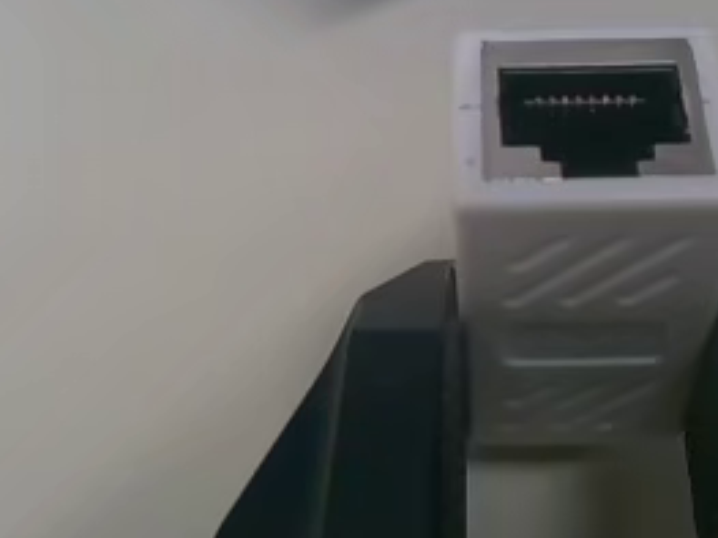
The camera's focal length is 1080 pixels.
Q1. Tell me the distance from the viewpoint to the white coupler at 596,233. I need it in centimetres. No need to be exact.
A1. around 8 cm

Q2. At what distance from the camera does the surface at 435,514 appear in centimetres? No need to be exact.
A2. around 6 cm

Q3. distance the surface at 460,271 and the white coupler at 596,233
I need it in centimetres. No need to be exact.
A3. around 1 cm

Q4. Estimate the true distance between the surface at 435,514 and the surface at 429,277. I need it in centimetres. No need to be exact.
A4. around 3 cm

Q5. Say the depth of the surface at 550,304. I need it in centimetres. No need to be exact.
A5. around 8 cm

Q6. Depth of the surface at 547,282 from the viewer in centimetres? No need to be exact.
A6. around 8 cm

